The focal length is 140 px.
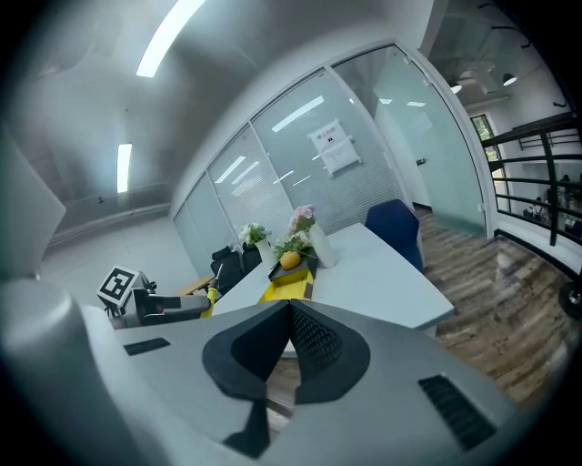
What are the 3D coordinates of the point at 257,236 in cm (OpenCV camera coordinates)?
(-17.3, 1.9, 71.4)

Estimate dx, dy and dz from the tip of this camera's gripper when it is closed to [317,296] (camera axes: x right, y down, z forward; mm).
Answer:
(100, 164, 331)

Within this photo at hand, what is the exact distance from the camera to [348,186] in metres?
1.24

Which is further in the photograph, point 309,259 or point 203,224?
point 203,224

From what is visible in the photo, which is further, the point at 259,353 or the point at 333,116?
the point at 333,116

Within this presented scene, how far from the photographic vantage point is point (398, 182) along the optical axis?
103.2cm

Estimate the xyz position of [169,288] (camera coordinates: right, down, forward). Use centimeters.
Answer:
(-292.8, 134.6, 255.9)

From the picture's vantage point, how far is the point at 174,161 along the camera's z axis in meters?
2.12

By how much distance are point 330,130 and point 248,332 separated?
5.099 ft

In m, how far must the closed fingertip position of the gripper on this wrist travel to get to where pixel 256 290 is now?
0.68

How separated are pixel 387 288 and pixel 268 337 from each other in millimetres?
368

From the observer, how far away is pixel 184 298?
0.568ft

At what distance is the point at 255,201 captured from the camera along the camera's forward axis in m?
1.73

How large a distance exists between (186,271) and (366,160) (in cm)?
426.9

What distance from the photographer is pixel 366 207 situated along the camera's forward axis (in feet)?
4.00

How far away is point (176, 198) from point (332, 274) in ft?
12.30

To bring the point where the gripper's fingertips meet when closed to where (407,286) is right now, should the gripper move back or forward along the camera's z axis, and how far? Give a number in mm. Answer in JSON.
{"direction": "forward", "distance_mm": 166}

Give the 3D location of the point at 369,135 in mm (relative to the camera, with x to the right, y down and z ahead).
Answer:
(733, -902, 1012)

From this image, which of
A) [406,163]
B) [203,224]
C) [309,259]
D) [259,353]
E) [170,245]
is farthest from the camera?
[170,245]

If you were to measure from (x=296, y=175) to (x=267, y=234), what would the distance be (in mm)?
944

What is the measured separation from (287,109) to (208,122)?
143.0cm

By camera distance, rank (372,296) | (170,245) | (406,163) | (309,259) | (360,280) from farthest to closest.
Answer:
(170,245) > (406,163) > (309,259) > (360,280) > (372,296)

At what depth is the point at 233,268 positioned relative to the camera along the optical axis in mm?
1909

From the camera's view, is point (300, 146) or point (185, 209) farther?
point (185, 209)

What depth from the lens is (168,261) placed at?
275.3 cm

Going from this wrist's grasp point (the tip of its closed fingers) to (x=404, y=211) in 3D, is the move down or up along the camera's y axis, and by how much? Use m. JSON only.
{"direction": "up", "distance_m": 0.211}

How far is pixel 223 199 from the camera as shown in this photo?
2001 mm
